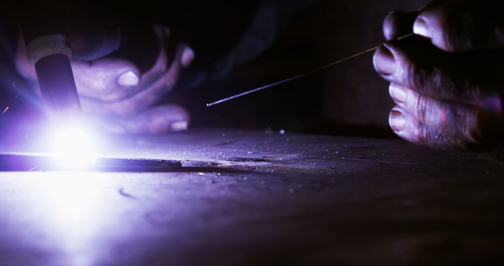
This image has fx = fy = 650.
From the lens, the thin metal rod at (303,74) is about 423mm away.
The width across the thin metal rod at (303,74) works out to 2mm.
